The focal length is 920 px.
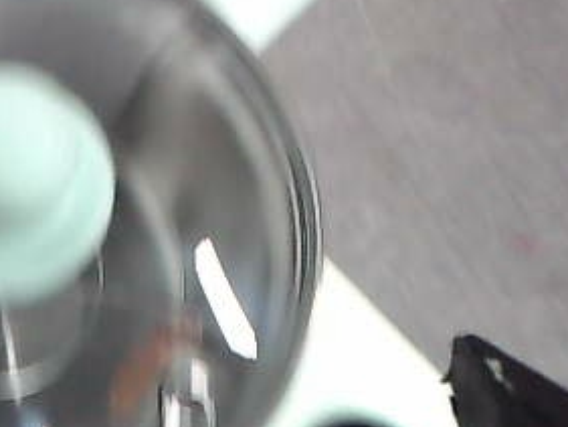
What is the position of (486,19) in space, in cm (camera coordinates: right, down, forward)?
(9.6, -9.4, 45.6)

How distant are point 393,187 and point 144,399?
0.20m

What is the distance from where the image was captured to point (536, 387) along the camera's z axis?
0.11 m

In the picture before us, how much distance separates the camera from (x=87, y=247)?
0.20m

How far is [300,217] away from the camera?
23.3cm

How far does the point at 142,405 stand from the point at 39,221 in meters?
0.07

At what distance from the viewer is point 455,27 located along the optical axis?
0.45 meters

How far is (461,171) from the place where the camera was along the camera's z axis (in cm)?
42.3

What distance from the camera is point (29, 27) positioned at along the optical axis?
0.25 metres

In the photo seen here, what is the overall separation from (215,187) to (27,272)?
0.07 meters

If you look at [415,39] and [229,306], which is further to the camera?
[415,39]

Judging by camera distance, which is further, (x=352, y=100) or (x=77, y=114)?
(x=352, y=100)

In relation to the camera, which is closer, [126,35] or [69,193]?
[69,193]

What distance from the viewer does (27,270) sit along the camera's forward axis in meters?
0.19

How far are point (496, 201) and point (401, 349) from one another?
4.82 inches

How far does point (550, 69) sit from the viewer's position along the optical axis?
0.46 meters

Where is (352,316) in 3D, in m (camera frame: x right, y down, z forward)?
(0.023, 0.035, 0.324)

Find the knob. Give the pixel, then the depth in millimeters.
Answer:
(1,179), 174 millimeters
